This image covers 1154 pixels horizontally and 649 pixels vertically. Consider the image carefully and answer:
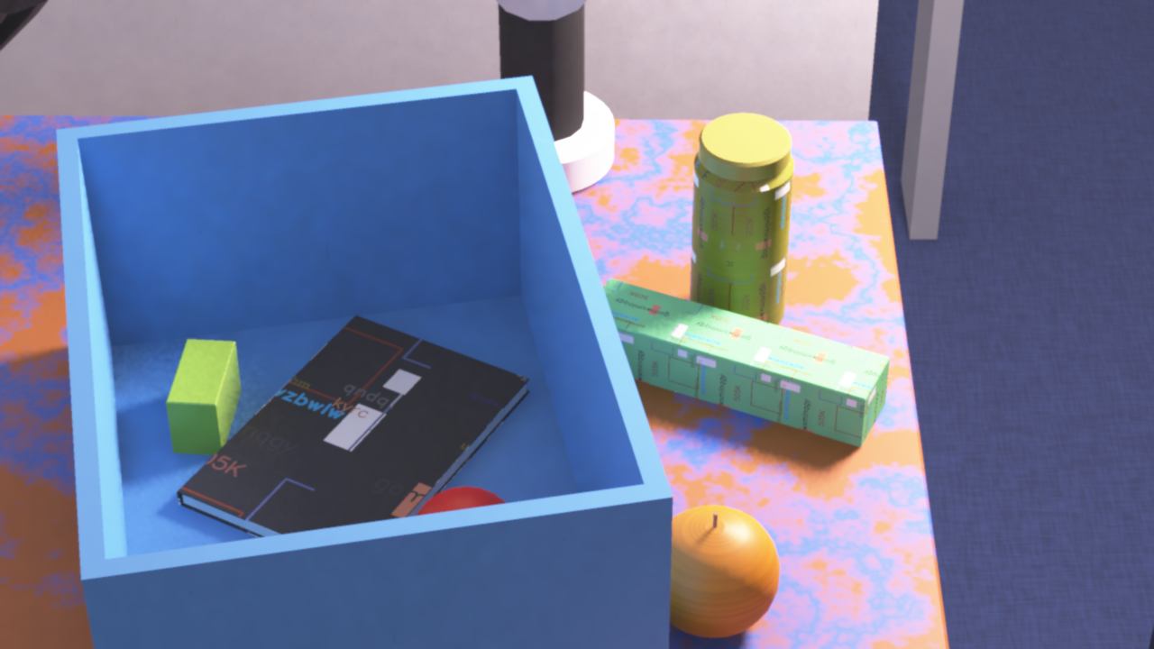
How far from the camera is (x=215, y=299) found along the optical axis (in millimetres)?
1591

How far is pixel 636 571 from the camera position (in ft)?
4.163

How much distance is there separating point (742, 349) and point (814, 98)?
1.561ft

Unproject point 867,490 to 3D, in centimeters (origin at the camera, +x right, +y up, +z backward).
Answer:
(17.9, -10.3, -149.2)

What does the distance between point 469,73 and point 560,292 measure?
0.530 metres

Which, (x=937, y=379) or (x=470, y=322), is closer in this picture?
(x=470, y=322)

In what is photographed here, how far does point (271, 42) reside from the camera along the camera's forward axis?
1.934m

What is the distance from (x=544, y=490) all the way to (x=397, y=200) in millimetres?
222

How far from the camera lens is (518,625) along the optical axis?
50.27 inches

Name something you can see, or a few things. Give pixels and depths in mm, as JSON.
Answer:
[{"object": "jar", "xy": [742, 216], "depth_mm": 1535}, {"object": "box", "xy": [204, 397], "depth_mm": 1493}]

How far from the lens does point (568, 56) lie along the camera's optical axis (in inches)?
66.32

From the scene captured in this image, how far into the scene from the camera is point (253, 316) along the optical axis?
5.269 ft

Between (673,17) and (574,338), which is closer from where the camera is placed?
(574,338)

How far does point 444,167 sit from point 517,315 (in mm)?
122

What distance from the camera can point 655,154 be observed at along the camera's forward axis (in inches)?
69.76

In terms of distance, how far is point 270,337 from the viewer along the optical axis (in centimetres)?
160.5

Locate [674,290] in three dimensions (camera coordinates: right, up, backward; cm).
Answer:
(6.7, 2.3, -164.7)

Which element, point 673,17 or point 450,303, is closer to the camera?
point 450,303
